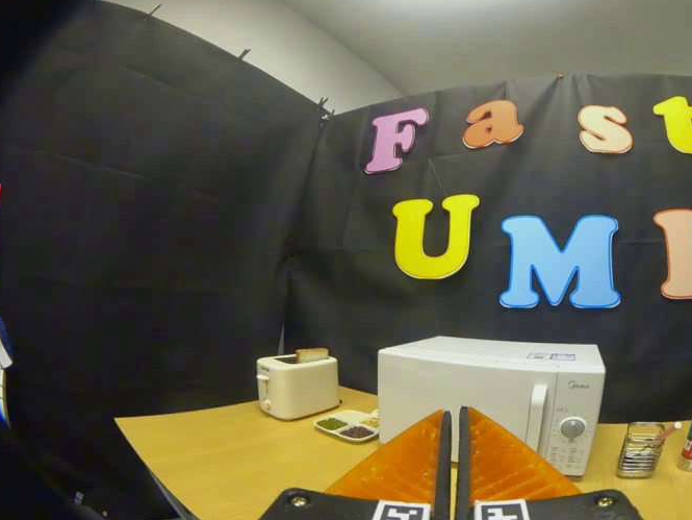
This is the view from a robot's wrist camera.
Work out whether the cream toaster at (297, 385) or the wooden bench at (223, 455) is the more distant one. The cream toaster
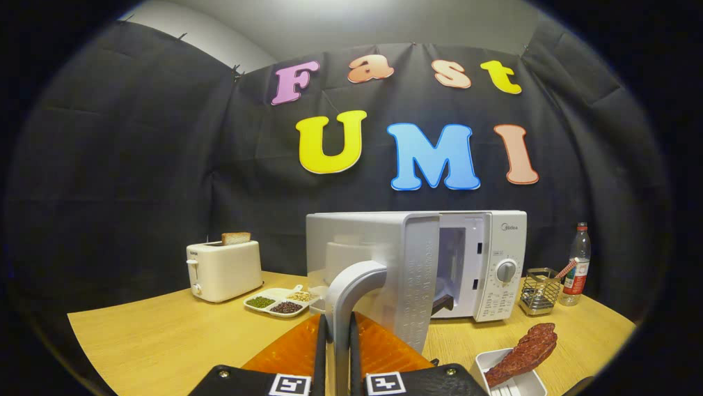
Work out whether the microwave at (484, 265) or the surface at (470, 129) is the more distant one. The surface at (470, 129)
